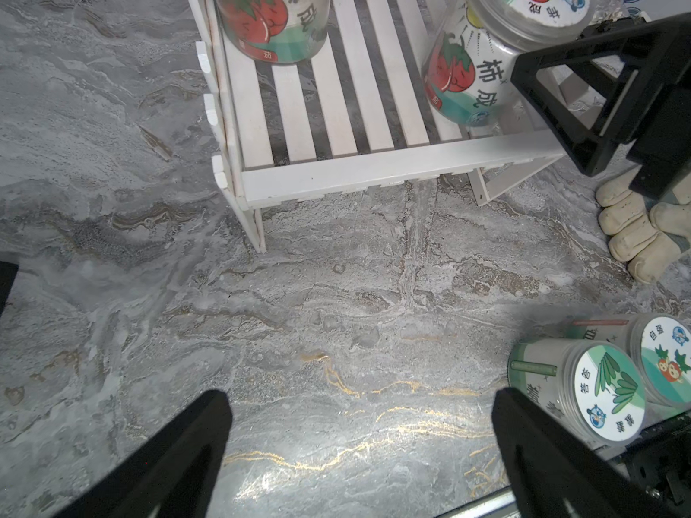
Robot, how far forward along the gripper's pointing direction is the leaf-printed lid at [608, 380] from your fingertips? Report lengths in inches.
4.8 in
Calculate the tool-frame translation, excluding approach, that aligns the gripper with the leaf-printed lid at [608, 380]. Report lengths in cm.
right: 22.8 cm, then down: 13.9 cm
